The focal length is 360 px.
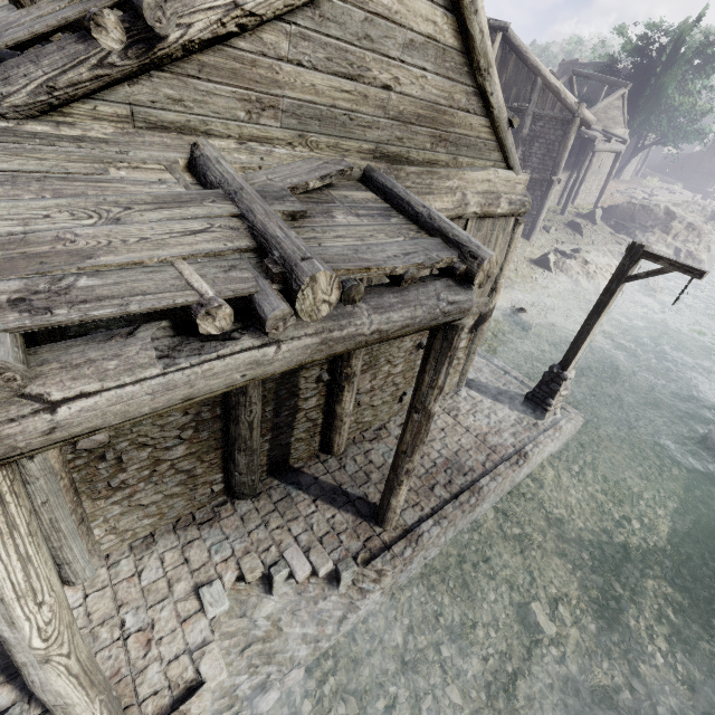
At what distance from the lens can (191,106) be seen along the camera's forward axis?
3.50m

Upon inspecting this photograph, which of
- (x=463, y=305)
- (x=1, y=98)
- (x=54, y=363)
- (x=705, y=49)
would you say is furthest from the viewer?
(x=705, y=49)

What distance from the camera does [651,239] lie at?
25.8 metres

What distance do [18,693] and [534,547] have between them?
29.8ft

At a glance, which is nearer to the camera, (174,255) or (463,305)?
(174,255)

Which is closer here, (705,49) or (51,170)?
(51,170)

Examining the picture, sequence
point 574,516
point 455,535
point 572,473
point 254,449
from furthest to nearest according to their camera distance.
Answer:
point 572,473
point 574,516
point 455,535
point 254,449

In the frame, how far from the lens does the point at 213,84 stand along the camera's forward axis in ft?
11.4

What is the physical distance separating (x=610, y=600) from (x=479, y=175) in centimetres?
905

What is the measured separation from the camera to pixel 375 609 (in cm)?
679

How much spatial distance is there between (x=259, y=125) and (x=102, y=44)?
58.3 inches

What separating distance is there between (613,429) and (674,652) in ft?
21.0

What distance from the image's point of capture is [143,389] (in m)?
2.21

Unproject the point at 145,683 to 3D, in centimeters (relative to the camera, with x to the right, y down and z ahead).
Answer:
(-273, 420, 461)

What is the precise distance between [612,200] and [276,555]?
142 ft

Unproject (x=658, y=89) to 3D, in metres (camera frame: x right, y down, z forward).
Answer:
(25.20, -22.39, 29.92)

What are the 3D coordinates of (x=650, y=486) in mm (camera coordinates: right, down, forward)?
(8383, 3688, 10219)

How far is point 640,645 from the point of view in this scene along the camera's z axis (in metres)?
7.00

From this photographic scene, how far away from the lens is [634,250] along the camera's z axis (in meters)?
8.19

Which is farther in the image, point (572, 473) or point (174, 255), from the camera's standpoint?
point (572, 473)

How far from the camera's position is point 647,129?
3281cm

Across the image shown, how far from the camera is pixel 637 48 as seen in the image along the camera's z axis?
3077 cm

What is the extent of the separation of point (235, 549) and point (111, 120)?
6.15 meters
